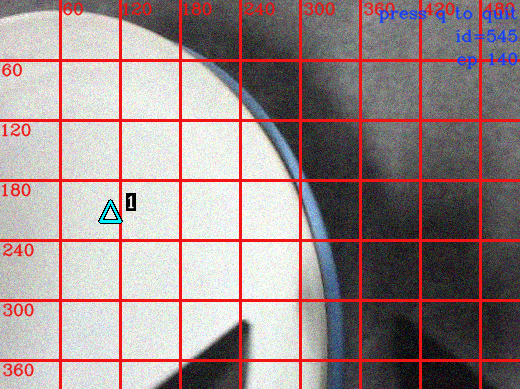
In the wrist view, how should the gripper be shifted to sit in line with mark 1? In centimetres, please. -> Left: 7.6 centimetres, up: 1.2 centimetres.
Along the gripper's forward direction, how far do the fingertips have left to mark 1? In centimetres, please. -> 5.8 centimetres.
